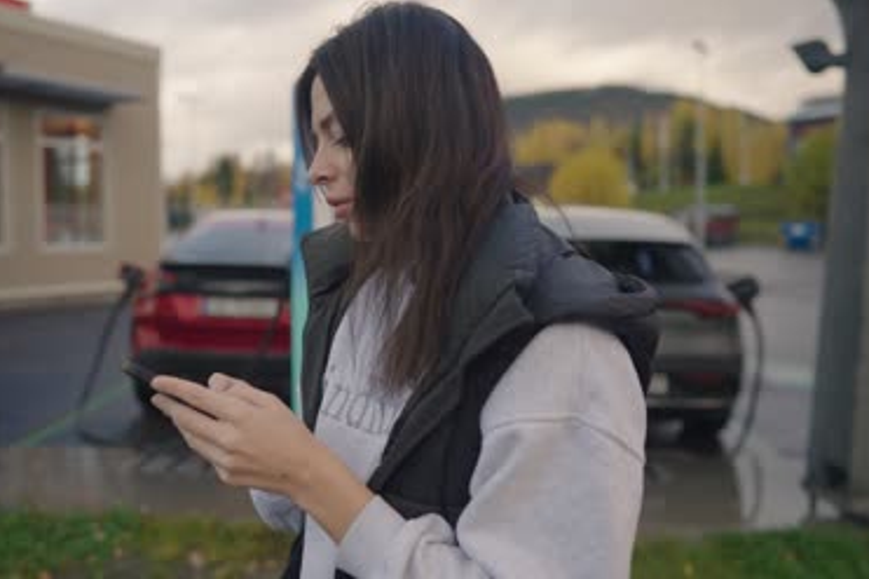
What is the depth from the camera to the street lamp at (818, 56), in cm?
428.9
